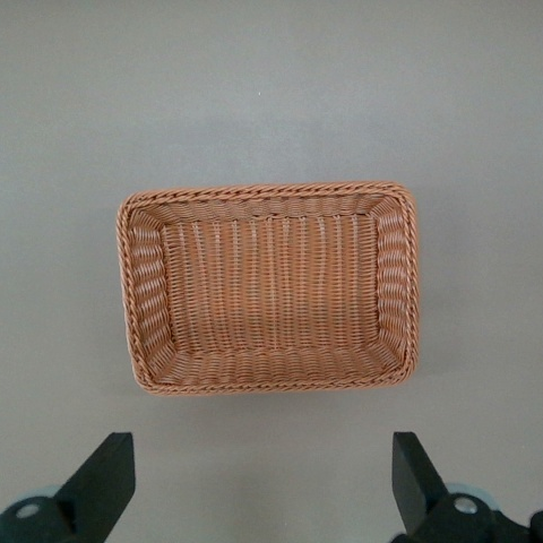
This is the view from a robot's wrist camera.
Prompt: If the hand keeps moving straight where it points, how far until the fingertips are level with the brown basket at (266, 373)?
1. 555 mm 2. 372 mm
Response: 2.

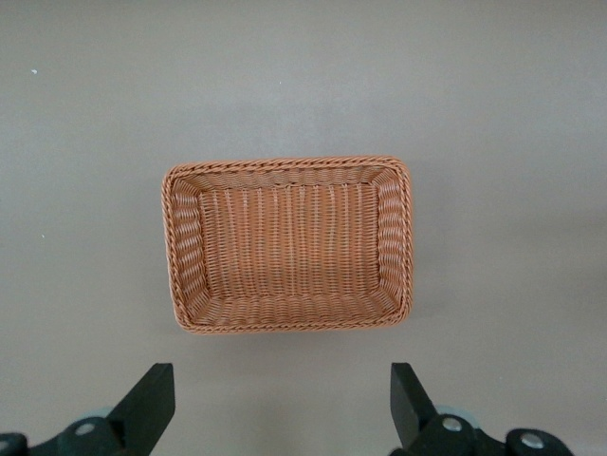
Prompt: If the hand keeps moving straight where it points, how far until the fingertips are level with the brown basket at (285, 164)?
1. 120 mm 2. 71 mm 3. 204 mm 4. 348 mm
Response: 4.

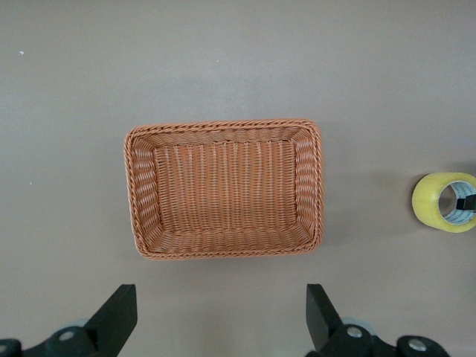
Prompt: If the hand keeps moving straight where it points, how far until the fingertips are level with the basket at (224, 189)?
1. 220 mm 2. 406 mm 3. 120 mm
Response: 2.

